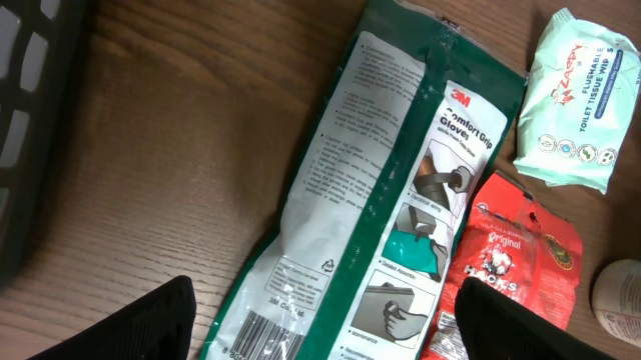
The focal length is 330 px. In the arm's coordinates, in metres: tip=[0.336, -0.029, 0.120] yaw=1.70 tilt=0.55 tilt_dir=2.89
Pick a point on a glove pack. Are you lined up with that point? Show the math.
Glove pack: pixel (381, 201)
Where the gripper would land: (282, 246)
Gap right in the image ≈ 0.060 m
Gap up in the image ≈ 0.027 m
Image right, in the arm's axes = (cos(yaw), sin(yaw)) = (cos(1.70), sin(1.70)) = (-0.129, 0.992)
Image up, in the arm's axes = (-sin(yaw), cos(yaw)) = (-0.992, -0.129)
Move = gap right * image right + gap up * image up = 0.060 * (-0.129, 0.992) + 0.027 * (-0.992, -0.129) = (-0.035, 0.056) m
New position = tip + move = (0.336, -0.029) + (-0.035, 0.056) = (0.301, 0.027) m
Length of the move = sqrt((-0.035)^2 + 0.056^2) = 0.066 m
Lined up (within 0.02 m)? 0.066 >= 0.02, so no
